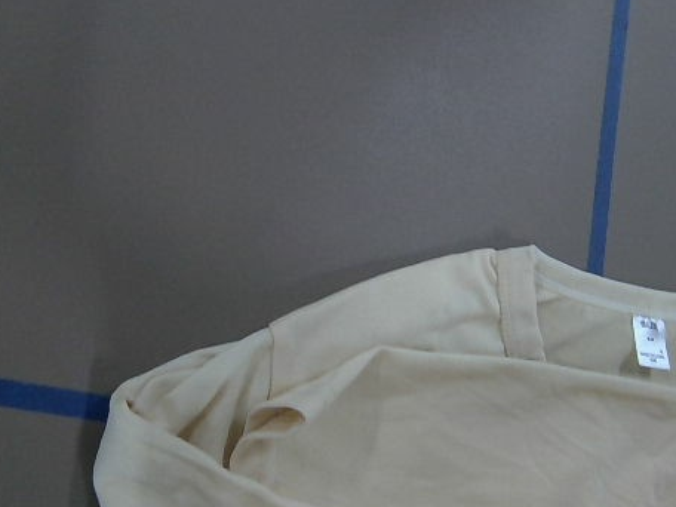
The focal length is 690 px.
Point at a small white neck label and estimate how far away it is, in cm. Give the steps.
Pixel: (650, 329)
Edges: (647, 316), (654, 369)
Size in pixels = sqrt((654 - 647)^2 + (369 - 316)^2) = 53 px
Actual size: about 2.7 cm
Distance from the camera = focal length * actual size / size in pixels = 690 * 2.7 / 53 = 35.2 cm
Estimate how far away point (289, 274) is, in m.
0.300
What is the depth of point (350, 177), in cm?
31.4
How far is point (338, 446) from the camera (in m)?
0.294
